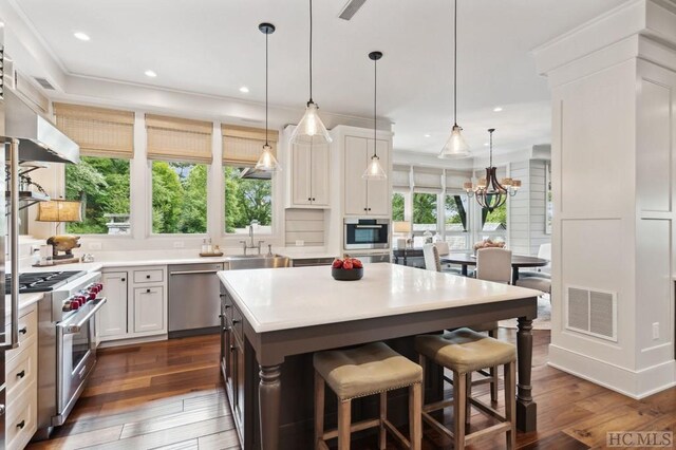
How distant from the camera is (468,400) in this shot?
2207 mm

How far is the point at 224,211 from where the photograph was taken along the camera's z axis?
15.5 feet

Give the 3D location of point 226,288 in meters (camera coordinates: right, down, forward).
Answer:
(-0.74, 0.43, 2.31)

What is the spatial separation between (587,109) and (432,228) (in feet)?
16.9

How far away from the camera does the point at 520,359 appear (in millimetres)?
2139

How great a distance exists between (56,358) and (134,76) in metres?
2.97

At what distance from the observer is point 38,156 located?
235cm

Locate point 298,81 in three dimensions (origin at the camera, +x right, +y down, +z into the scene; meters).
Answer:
(-0.45, -1.62, 3.94)

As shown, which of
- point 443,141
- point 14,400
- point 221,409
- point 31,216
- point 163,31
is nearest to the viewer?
point 14,400

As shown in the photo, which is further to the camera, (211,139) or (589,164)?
(211,139)

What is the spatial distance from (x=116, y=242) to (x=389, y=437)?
12.3ft

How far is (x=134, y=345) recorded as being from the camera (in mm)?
3727

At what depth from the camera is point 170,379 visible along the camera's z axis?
2920 millimetres

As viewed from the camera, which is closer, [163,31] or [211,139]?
[163,31]

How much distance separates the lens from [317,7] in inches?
102

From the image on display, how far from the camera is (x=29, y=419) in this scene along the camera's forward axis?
2010 mm

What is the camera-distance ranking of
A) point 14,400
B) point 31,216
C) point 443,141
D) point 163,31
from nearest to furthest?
1. point 14,400
2. point 163,31
3. point 31,216
4. point 443,141

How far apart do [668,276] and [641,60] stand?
5.62 feet

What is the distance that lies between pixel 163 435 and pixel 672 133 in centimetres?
437

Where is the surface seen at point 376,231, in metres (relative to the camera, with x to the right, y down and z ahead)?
(0.54, 0.10, 4.91)

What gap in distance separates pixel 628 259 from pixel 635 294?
263 mm

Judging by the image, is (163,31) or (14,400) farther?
(163,31)

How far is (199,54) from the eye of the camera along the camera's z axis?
3.30 metres
